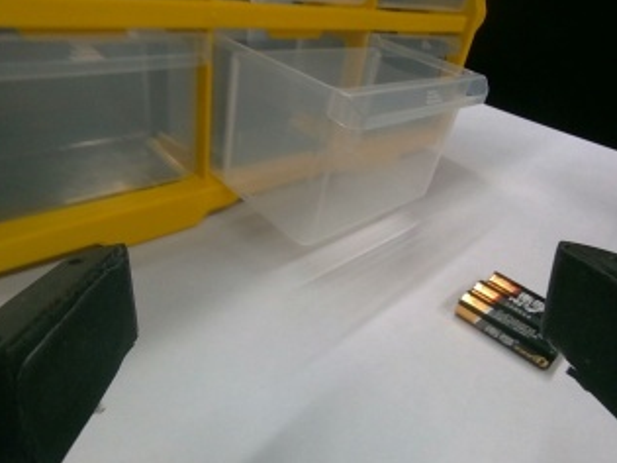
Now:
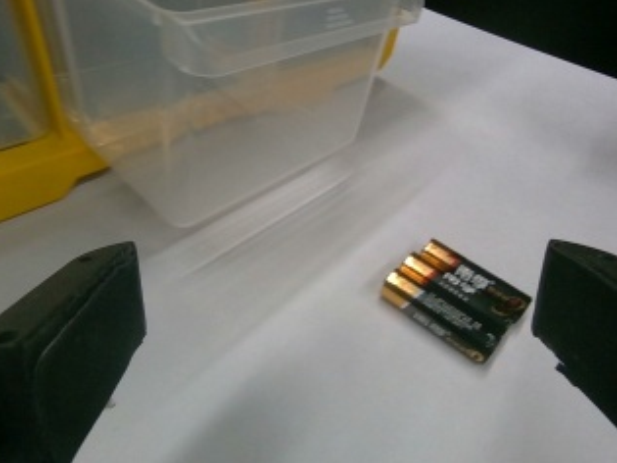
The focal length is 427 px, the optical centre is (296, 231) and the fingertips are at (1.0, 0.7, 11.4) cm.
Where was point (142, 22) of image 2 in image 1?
[311, 94]
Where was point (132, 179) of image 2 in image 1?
[262, 209]
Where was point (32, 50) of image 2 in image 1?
[197, 114]
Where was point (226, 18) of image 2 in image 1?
[371, 93]
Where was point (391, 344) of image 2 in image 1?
[466, 350]
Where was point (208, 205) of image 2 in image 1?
[324, 229]
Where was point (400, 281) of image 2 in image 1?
[472, 300]
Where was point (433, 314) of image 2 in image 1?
[503, 327]
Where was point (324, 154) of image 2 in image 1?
[400, 203]
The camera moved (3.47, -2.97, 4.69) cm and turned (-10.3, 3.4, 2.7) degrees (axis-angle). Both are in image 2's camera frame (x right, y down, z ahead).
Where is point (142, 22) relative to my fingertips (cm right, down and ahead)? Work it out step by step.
Same point in image 1: (311, 94)
Lens distortion: small
Without the rotation = (311, 94) rotated by (10.3, -3.4, -2.7) degrees = (277, 3)
Parallax in x = 277 − 142 = 135 px
Pixels from centre = 277 − 296 = -19 px
Depth = (focal length × move right − pixels from centre × move ahead) / parallax = (427 × 3.47 − (-19) × 4.69) / 135 = (1481.69 − (-89.11)) / 135 = 1570.8 / 135 = 11.6 cm
Right of the camera = (x − centre x) × depth / focal length = (142 − 296) × 11.6 / 427 = -4.2 cm
Down from the camera = (y − centre y) × depth / focal length = (22 − 231) × 11.6 / 427 = -5.7 cm
Offset = (right, down, depth) − fingertips = (-4.2, -5.7, 11.6) − (1.0, 0.7, 11.4) = (-5.2, -6.4, 0.2) cm
Between the fingers? no
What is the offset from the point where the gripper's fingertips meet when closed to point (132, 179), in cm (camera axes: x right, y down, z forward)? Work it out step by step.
Same point in image 1: (262, 209)
Lens distortion: small
Without the rotation = (262, 209) rotated by (10.3, -3.4, -2.7) degrees = (232, 132)
Parallax in x = 232 − 132 = 100 px
Pixels from centre = 232 − 296 = -64 px
Depth = (focal length × move right − pixels from centre × move ahead) / parallax = (427 × 3.47 − (-64) × 4.69) / 100 = (1481.69 − (-300.16)) / 100 = 1781.85 / 100 = 17.8 cm
Right of the camera = (x − centre x) × depth / focal length = (132 − 296) × 17.8 / 427 = -6.8 cm
Down from the camera = (y − centre y) × depth / focal length = (179 − 231) × 17.8 / 427 = -2.2 cm
Offset = (right, down, depth) − fingertips = (-6.8, -2.2, 17.8) − (1.0, 0.7, 11.4) = (-7.8, -2.9, 6.4) cm
Between the fingers? no
